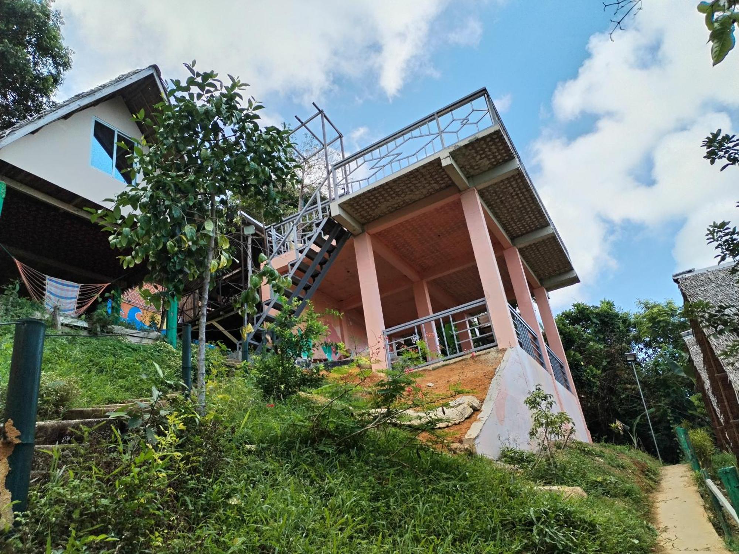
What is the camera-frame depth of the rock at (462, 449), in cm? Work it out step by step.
Edge pixels: (448, 447), (471, 449)
Actual span parallel to the image plane: about 25.9 cm
Span in pixels = sqrt((471 - 448)^2 + (449 - 447)^2) = 23 px
Focal length: about 480 px
Distance = focal length * actual span / span in pixels = 480 * 25.9 / 23 = 540.5 cm
